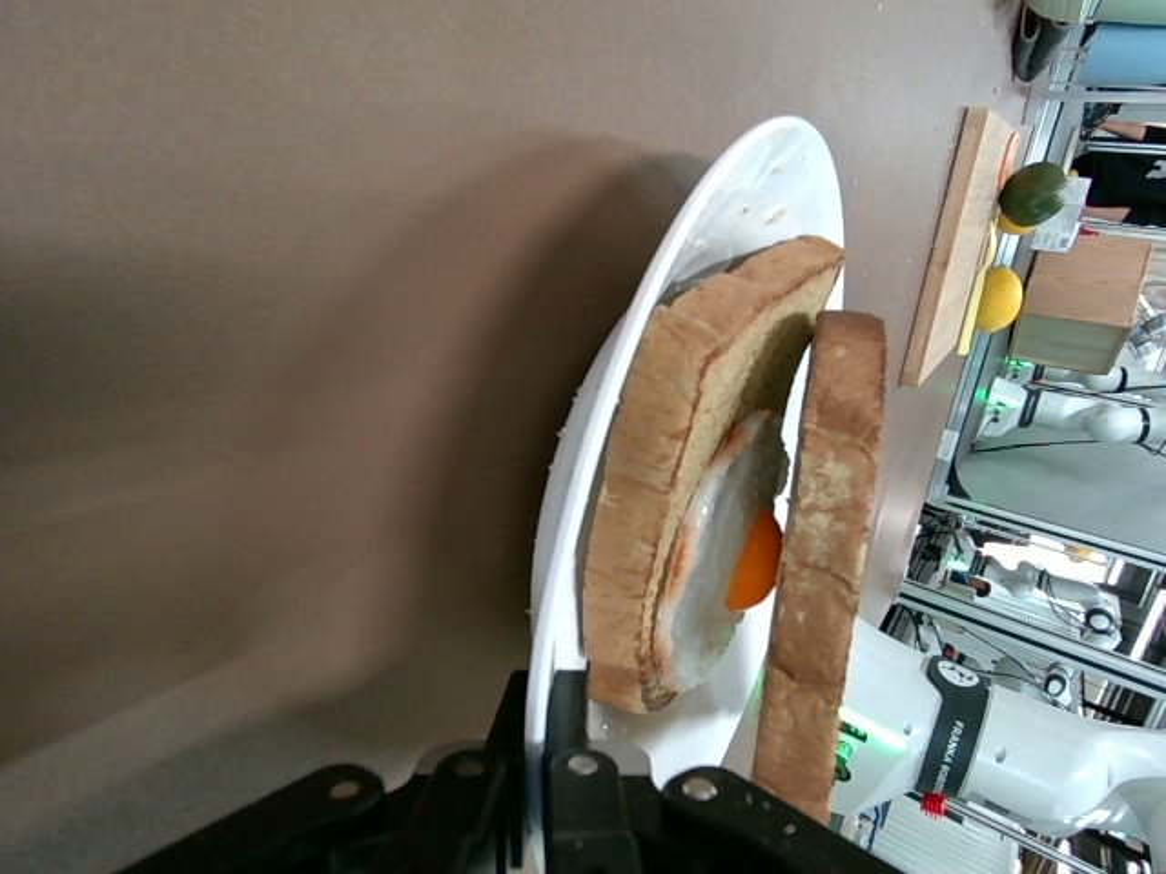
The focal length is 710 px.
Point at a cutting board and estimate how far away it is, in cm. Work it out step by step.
Pixel: (986, 135)
Edge pixels: (930, 372), (993, 112)
Apparent size = √((993 - 930)² + (372 - 112)²) = 268 px
Physical size ≈ 23.7 cm
Distance from the camera = focal length · physical size / apparent size = 710 · 23.7 / 268 = 62.8 cm
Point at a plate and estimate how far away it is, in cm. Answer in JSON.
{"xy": [767, 192], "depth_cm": 18.5}
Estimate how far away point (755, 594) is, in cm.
20.3
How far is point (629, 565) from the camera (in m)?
0.164
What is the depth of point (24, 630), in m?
0.089
